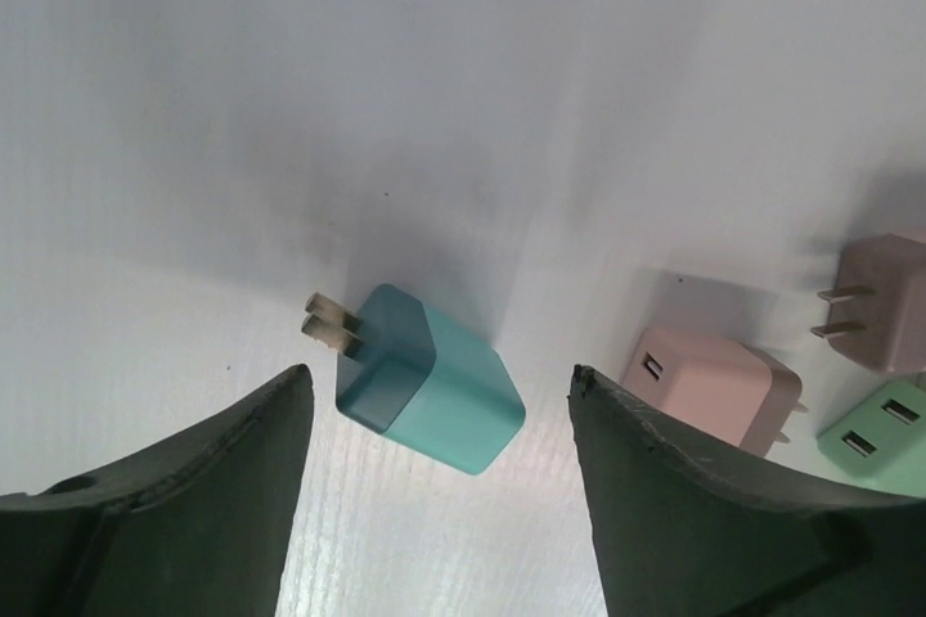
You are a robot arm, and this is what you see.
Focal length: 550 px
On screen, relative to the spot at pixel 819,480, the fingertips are higher.
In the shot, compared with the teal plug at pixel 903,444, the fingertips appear higher.
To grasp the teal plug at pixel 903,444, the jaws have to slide right.
